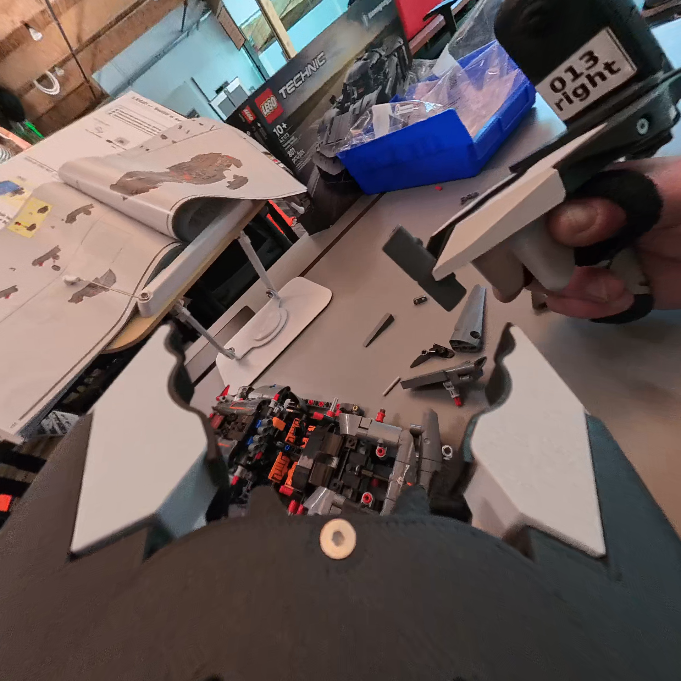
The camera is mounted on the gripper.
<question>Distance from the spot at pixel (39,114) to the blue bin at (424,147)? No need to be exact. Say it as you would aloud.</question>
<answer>Seven hundred fifty-four centimetres.</answer>
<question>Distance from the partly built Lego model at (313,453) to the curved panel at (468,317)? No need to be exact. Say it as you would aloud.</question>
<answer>Nineteen centimetres.</answer>
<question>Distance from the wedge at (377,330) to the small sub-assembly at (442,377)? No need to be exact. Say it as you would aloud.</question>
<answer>Twelve centimetres.</answer>
